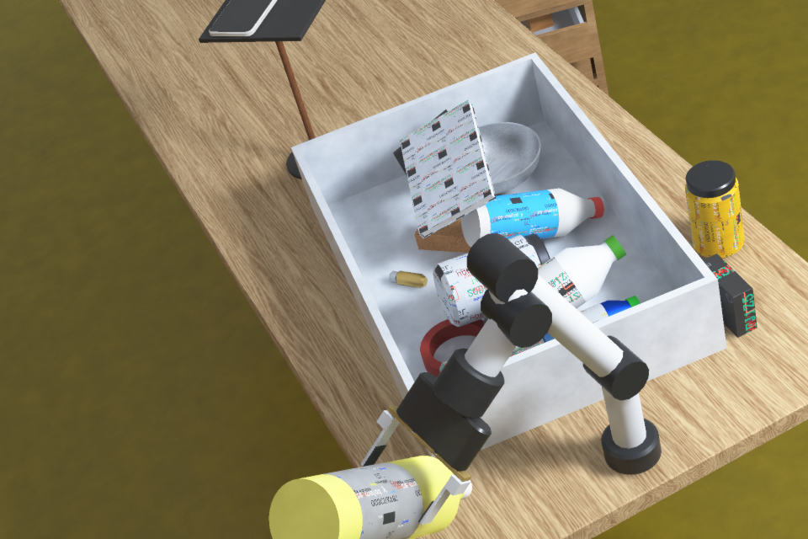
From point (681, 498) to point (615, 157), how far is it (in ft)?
2.552

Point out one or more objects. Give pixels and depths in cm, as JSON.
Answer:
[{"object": "book", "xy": [447, 169], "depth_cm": 208.4}, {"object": "box", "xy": [734, 297], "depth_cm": 186.0}]

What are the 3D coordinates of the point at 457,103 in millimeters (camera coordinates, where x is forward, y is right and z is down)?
(2273, 81, -253)

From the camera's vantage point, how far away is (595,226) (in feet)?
6.975

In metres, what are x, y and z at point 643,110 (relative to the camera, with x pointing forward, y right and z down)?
(3.402, 0.545, -0.361)

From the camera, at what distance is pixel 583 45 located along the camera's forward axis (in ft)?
9.888

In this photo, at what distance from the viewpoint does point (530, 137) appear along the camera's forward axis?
88.80 inches

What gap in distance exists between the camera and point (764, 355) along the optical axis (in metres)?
1.872

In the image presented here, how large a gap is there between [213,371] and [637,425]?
4.904ft

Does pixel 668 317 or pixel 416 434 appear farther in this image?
pixel 668 317

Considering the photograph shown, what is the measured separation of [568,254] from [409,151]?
395mm

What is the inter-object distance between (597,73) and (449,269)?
132.1cm

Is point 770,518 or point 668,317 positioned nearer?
point 668,317

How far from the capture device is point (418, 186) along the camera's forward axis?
6.899ft

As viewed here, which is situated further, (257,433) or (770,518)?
(257,433)

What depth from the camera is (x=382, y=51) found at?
102.59 inches

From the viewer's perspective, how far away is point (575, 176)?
2.220 m

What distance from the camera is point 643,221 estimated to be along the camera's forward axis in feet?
6.570
